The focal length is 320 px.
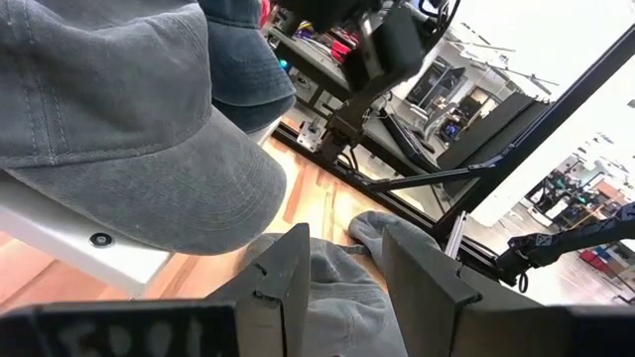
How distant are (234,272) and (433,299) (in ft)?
1.166

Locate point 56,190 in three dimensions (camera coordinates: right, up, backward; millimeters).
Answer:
(-115, -4, -138)

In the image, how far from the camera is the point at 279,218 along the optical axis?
20.25 inches

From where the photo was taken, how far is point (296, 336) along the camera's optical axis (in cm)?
7.9

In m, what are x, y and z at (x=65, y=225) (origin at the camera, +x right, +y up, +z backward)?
(-0.126, -0.022, -0.157)

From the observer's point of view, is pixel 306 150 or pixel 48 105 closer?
pixel 48 105

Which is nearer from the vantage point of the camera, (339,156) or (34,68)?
(34,68)

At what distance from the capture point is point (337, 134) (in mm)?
776

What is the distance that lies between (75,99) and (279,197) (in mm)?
131

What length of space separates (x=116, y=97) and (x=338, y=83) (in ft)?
3.325

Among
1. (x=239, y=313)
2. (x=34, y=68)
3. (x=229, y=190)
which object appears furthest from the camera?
(x=229, y=190)

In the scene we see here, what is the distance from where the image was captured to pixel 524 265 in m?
0.858

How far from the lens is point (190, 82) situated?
17.1 cm

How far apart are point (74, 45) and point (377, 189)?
72.3 centimetres

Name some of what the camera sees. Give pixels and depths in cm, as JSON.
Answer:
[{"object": "grey hat", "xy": [119, 118], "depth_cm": 14.5}]

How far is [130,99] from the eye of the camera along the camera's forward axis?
145 mm

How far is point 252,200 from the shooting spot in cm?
20.8

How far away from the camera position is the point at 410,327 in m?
0.083
